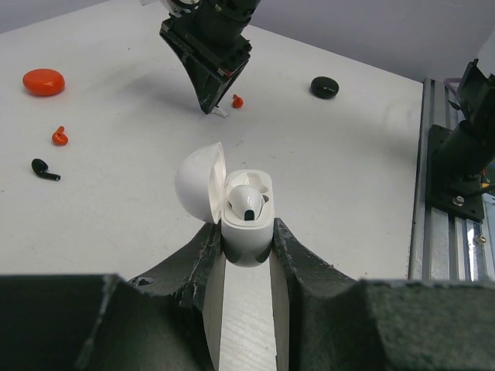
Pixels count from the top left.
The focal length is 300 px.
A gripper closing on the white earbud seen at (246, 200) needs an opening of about 1.4 centimeters.
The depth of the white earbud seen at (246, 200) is 11.5 centimeters.
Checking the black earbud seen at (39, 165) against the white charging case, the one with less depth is the white charging case.
